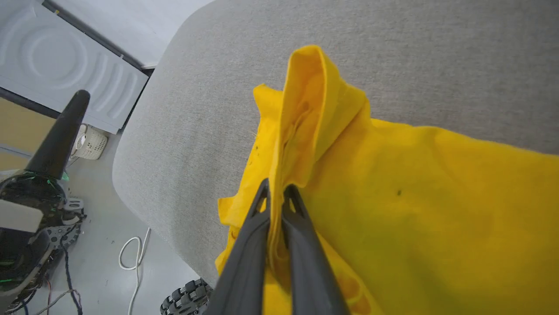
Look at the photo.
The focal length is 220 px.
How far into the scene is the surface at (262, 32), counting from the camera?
29.4 cm
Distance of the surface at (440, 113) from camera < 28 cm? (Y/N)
Y
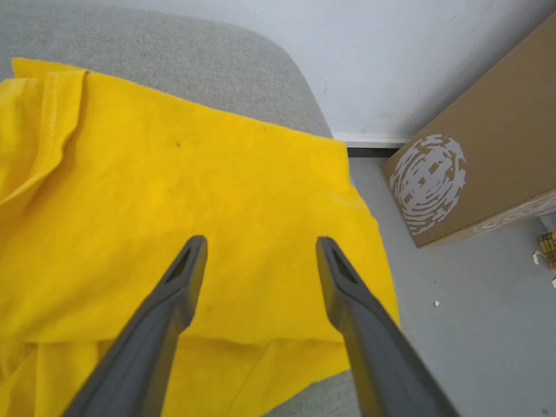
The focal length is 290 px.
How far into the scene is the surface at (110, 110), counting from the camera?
14.3 cm
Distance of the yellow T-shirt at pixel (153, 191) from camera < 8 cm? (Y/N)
N
